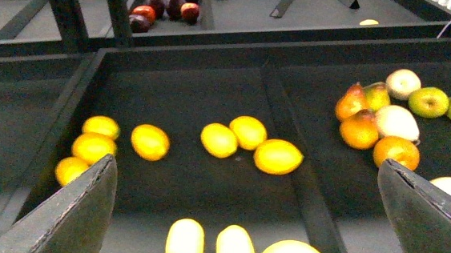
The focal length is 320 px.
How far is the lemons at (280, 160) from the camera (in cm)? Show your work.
Physical size ~ 7.9 cm
Edge pixels: (262, 142), (291, 171)
Apparent size = sqrt((291 - 262)**2 + (171 - 142)**2) = 41 px
Depth = focal length * physical size / apparent size = 320 * 7.9 / 41 = 61.7 cm
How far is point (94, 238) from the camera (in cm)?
8.5
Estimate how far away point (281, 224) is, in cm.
54.9
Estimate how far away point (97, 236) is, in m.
0.09
